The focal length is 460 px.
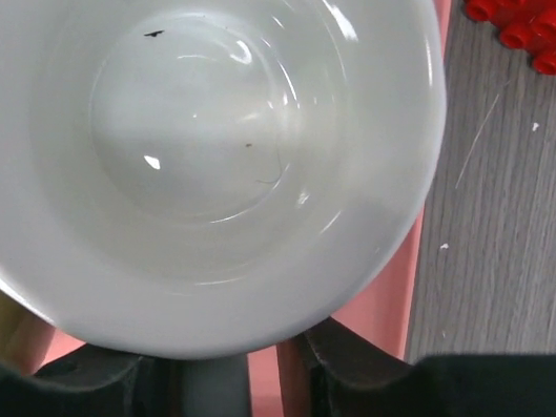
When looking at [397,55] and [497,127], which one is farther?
[497,127]

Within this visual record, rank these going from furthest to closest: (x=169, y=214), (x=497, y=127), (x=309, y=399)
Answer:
(x=497, y=127), (x=169, y=214), (x=309, y=399)

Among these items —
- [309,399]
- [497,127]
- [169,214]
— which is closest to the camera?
[309,399]

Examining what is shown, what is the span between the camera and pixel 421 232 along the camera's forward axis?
0.589 ft

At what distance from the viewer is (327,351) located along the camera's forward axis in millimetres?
83

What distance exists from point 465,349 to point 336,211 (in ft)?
0.44

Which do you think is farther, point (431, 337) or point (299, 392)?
point (431, 337)

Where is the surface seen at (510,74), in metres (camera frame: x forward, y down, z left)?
(0.175, -0.049, -0.085)

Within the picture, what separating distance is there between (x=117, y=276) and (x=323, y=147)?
47mm

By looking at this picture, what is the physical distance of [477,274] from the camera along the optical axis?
0.610 feet

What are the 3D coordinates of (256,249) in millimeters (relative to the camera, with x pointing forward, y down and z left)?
(90, 8, 4)

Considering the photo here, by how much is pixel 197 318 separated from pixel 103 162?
1.58 inches

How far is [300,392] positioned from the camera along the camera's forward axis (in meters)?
0.08

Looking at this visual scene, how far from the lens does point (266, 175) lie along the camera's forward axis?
0.10m

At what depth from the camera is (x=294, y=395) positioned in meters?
0.09

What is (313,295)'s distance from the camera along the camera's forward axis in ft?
0.28

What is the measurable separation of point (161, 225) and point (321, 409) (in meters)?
0.05

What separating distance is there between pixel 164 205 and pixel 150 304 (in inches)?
0.98

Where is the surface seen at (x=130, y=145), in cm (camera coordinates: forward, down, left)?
(9.6, -1.3, 3.2)

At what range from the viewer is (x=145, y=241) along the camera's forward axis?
0.09 meters

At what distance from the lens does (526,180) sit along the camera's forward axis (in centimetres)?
18.3

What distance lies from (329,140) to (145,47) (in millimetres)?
43

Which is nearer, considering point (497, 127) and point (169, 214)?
point (169, 214)
